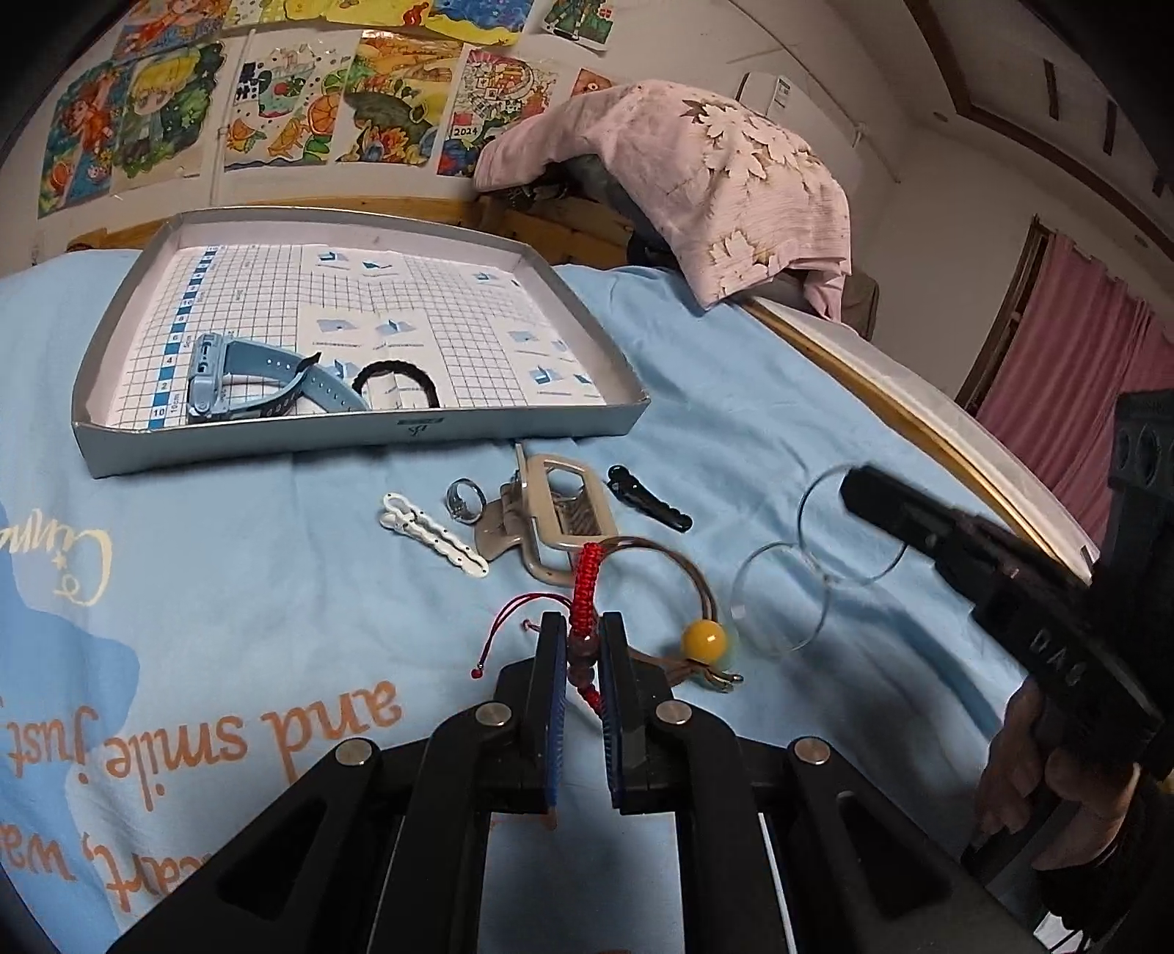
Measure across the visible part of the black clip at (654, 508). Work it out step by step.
Real size ≈ 5.5 cm
Edges: (607, 472), (685, 532)
Size in the image = sqrt((685 - 607)^2 + (532 - 472)^2) = 98 px
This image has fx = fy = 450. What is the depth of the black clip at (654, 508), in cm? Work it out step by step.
Depth = focal length * real size / size in the image = 450 * 5.5 / 98 = 25.3 cm
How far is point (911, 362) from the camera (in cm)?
205.0
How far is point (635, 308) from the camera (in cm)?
42.8
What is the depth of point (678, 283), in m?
0.498
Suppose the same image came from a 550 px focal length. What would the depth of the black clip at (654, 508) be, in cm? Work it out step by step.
Depth = focal length * real size / size in the image = 550 * 5.5 / 98 = 30.9 cm
